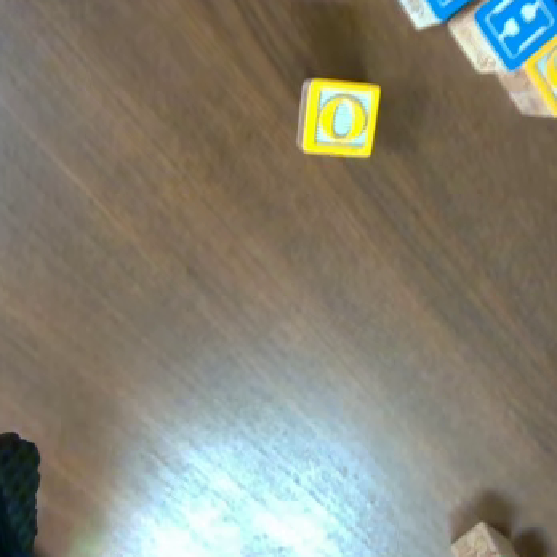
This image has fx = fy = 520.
Width-wise, the yellow cube seen at (340, 108) comes in at 1.3 in.
The distance from the camera to the yellow cube seen at (340, 108) is 8.6 in.
